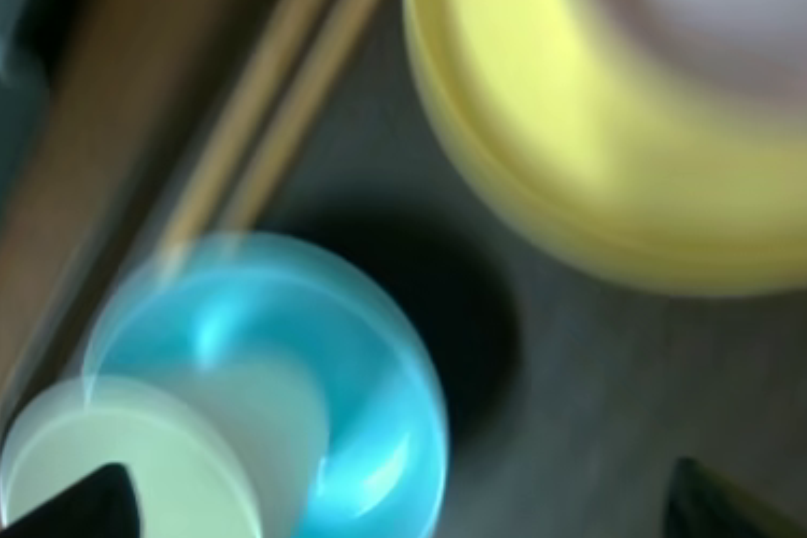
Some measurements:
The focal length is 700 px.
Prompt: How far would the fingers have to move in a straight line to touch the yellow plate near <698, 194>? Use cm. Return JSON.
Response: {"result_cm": 16.7}

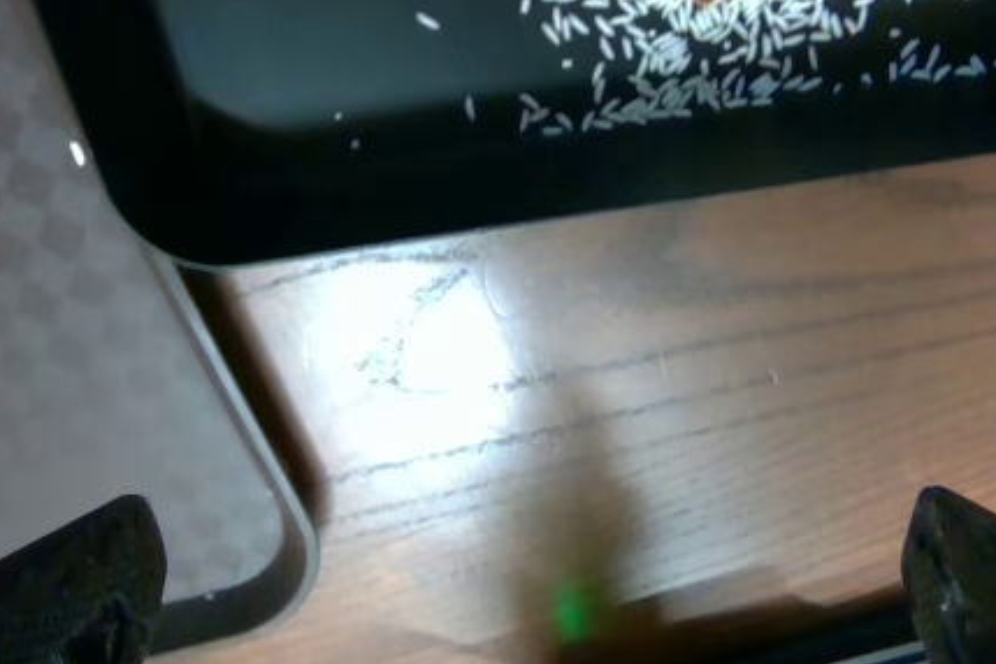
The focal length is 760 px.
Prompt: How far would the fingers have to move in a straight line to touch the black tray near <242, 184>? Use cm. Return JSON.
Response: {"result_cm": 15.9}

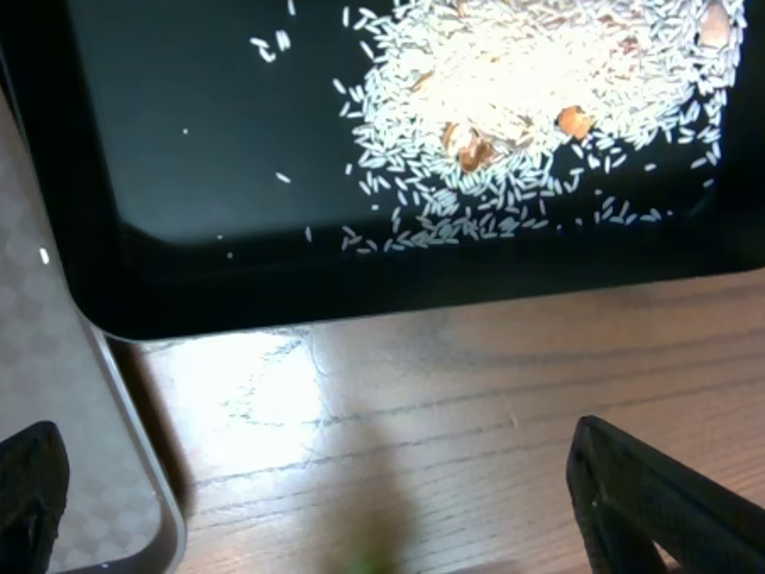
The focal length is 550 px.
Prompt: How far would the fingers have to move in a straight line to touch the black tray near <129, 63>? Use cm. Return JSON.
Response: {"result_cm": 17.2}

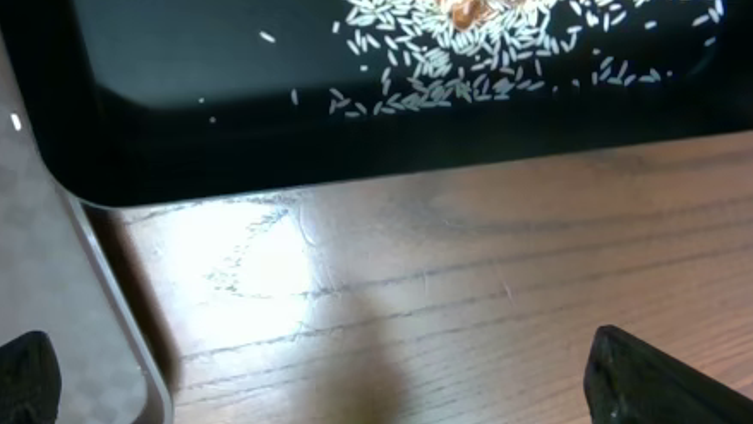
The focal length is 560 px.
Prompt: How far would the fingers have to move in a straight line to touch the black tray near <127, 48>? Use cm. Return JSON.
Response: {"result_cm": 16.1}

